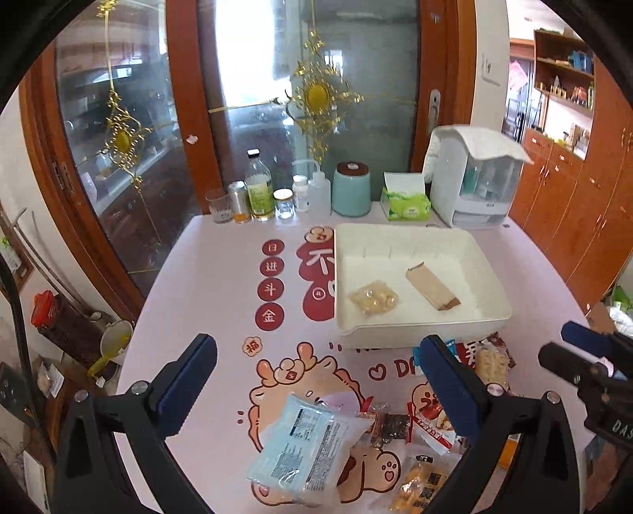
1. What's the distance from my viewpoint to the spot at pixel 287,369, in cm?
about 36.9 centimeters
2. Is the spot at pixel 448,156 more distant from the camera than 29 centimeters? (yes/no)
yes
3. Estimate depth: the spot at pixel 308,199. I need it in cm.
about 64.5 centimeters
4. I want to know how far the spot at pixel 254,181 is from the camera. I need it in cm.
about 60.9 centimeters
